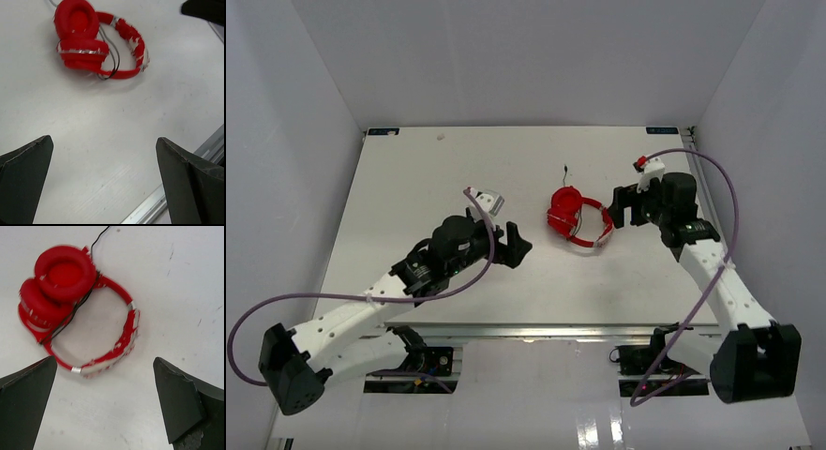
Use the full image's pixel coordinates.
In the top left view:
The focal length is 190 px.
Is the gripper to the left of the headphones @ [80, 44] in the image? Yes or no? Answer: No.
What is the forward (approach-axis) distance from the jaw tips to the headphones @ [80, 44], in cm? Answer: 21.5 cm.
